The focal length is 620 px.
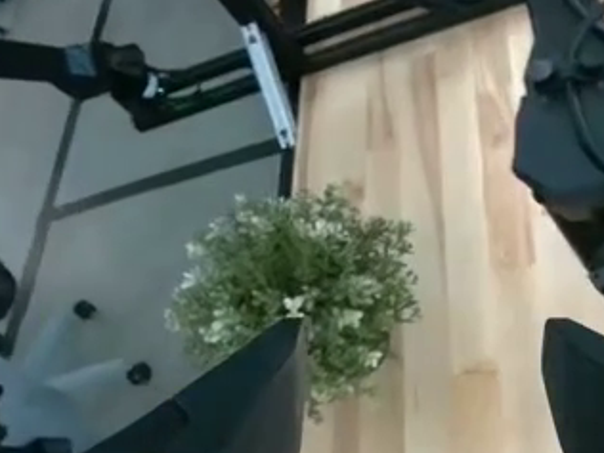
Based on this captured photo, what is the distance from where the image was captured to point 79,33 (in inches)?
125.49

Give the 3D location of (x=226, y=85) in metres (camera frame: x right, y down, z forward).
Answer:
(-0.103, -0.199, 0.902)

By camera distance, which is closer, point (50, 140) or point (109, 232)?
point (109, 232)

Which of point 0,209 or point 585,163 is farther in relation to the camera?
point 0,209

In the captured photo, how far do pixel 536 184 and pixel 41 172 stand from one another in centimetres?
276.1

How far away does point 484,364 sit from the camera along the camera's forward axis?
21.08 inches

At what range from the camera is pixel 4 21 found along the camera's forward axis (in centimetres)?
368.4

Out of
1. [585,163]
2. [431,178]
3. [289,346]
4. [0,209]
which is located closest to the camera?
[289,346]

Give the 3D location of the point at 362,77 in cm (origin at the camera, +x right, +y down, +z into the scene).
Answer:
(7.8, -18.7, 78.4)

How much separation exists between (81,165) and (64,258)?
43.4 centimetres

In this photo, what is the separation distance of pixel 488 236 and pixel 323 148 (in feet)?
0.830

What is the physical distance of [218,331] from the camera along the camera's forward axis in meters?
0.446

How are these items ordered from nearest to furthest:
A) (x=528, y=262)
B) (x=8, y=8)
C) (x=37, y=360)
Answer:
(x=528, y=262) → (x=37, y=360) → (x=8, y=8)

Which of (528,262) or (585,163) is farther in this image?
(528,262)

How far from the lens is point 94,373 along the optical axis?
1.914m

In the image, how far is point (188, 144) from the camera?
2.354 m

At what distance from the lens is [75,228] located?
246.1 centimetres

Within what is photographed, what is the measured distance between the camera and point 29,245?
8.387 ft

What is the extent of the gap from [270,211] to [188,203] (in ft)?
5.786

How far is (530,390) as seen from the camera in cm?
50.4

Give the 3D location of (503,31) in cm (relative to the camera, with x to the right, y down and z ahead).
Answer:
(23.3, -22.5, 69.9)

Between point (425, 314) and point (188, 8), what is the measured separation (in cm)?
250.7

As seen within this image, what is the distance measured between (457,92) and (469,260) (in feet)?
0.695
